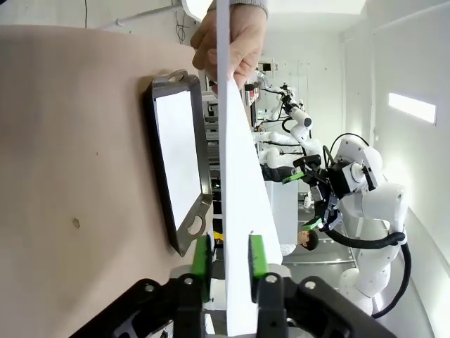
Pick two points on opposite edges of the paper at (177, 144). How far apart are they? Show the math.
Real size ≈ 29.3 cm
Endpoints: (172, 95), (185, 215)
Size in the image = √((185 − 172)² + (215 − 95)²) = 121 px
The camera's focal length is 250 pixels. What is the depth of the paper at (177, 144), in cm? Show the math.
Distance = focal length × real size / size in the image = 250 × 29.3 / 121 = 60.5 cm
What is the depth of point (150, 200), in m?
0.467
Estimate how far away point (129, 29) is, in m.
1.730
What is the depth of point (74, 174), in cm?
27.8
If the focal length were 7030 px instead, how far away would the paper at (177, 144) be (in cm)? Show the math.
Distance = focal length × real size / size in the image = 7030 × 29.3 / 121 = 1702.3 cm
